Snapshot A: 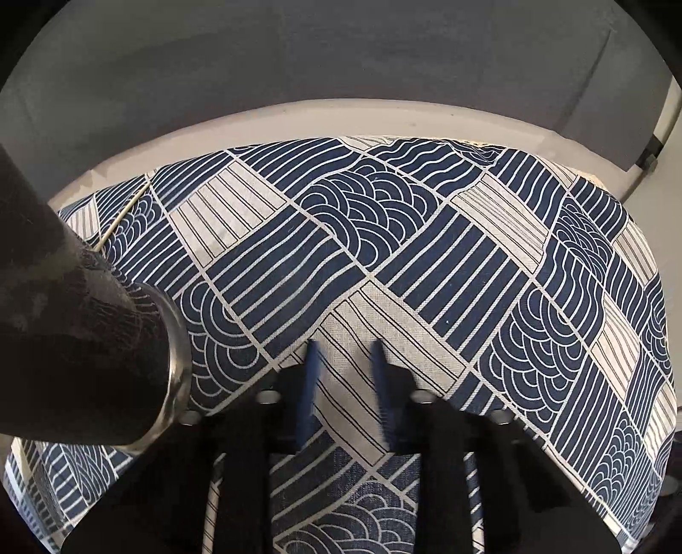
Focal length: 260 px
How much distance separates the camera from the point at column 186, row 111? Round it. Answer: 8 in
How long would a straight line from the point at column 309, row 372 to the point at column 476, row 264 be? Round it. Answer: 5 in
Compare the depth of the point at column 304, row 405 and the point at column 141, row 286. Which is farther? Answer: the point at column 141, row 286
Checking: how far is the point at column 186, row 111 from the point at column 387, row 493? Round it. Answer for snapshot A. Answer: 15 in
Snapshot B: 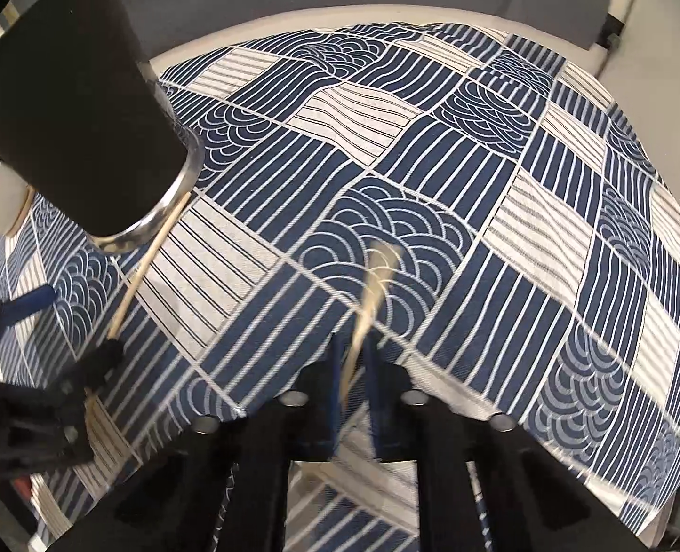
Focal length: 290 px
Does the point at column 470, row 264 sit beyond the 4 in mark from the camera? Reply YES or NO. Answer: YES
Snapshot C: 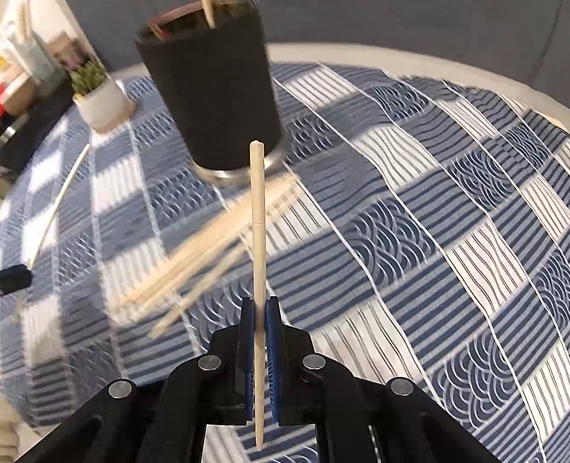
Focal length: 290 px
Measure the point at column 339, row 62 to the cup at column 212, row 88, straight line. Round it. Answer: 11 in
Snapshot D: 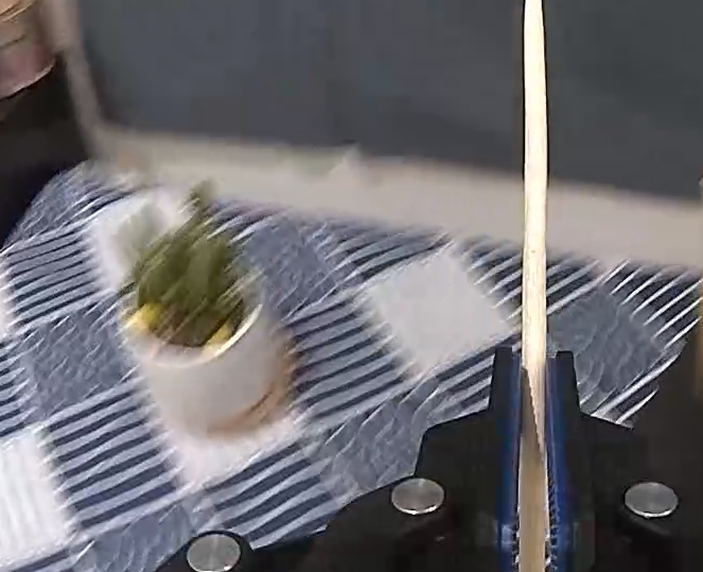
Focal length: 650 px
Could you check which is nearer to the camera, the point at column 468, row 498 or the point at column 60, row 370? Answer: the point at column 468, row 498
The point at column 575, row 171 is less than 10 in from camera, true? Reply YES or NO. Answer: NO
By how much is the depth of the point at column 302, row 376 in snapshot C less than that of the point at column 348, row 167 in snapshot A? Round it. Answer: 4 in
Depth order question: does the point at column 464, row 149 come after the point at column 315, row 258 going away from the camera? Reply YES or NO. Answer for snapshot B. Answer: YES
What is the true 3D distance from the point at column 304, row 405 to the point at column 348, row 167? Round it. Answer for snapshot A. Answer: 7 in
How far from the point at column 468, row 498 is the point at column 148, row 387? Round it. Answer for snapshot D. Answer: 13 in
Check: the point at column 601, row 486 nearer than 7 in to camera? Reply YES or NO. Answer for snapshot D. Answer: YES
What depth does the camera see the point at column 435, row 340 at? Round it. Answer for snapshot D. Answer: 16 in
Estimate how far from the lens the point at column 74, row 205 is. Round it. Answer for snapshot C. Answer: 12 in
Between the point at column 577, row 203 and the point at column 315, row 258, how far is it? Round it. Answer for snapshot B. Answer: 8 in
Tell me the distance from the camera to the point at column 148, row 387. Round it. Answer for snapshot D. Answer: 15 in
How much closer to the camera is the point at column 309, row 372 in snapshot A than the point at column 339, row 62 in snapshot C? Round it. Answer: 12 in
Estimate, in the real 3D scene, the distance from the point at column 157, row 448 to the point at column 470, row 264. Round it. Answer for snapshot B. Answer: 8 in
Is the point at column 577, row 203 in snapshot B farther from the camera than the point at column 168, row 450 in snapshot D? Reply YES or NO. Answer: NO
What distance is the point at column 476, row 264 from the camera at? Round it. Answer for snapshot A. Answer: 6 in
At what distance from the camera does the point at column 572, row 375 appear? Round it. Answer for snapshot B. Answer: 5 in
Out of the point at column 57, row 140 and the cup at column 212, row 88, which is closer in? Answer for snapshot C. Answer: the cup at column 212, row 88
